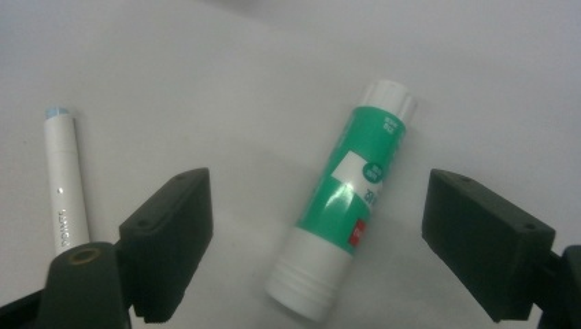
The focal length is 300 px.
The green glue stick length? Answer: 9.7 centimeters
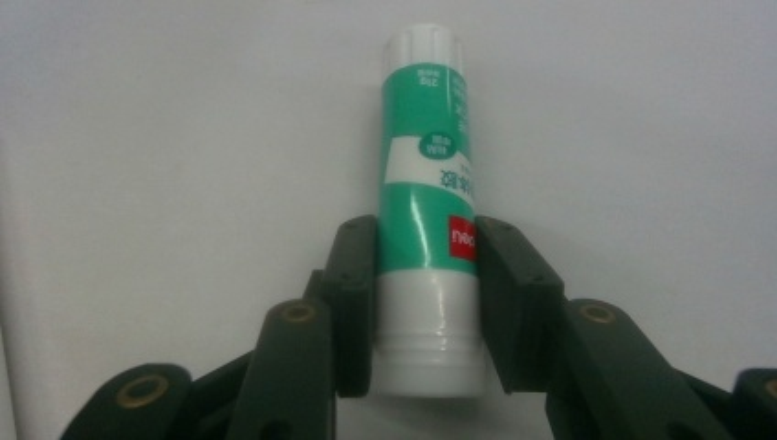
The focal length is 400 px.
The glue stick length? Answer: 8.2 centimeters
